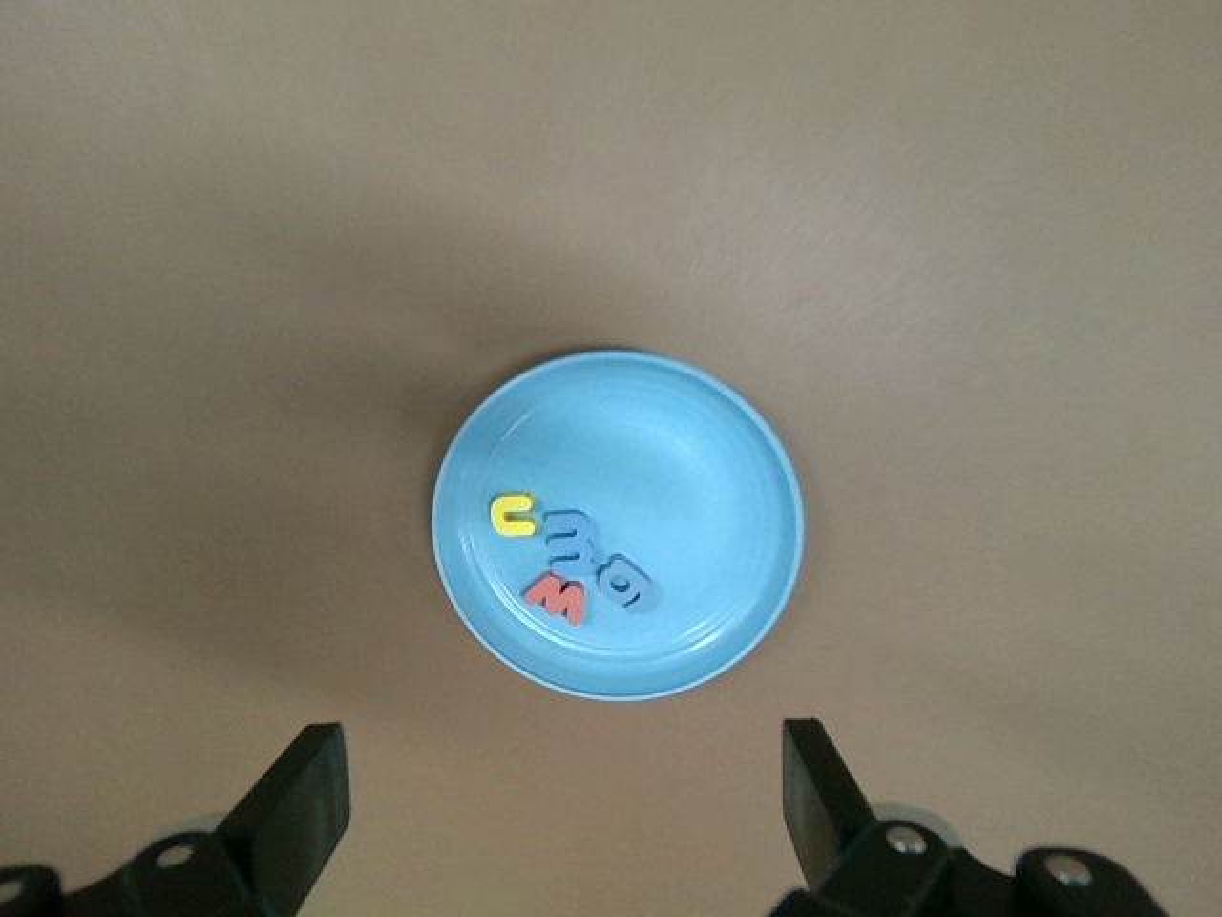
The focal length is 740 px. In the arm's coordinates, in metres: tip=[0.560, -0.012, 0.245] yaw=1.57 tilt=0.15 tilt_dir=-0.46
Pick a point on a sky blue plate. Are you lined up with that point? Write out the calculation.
Sky blue plate: pixel (634, 440)
Spot straight below the gripper: (621, 457)
Error right in the image ≈ 0.007 m
Error up in the image ≈ 0.010 m
Image right, in the arm's axes = (cos(yaw), sin(yaw)) = (cos(1.57), sin(1.57)) = (0.001, 1.000)
Image up, in the arm's axes = (-sin(yaw), cos(yaw)) = (-1.000, 0.001)
Move = error right * image right + error up * image up = 0.007 * (0.001, 1.000) + 0.010 * (-1.000, 0.001) = (-0.010, 0.007) m
Goal = tip + move = (0.560, -0.012) + (-0.010, 0.007) = (0.550, -0.005) m
Length of the move = sqrt((-0.010)^2 + 0.007^2) = 0.012 m
Lined up (within 0.02 m)? 0.012 < 0.02, so yes
